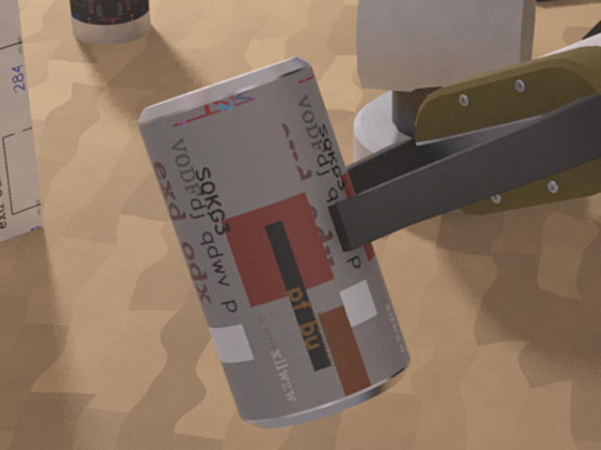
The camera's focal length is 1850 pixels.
camera-to-can at x=274, y=246 distance - 63.7 cm
point x=3, y=29 depth value - 100.1 cm
distance from point x=281, y=103 to the can at x=274, y=246 - 4.9 cm
distance from point x=512, y=49 to point x=3, y=29 - 27.9 cm
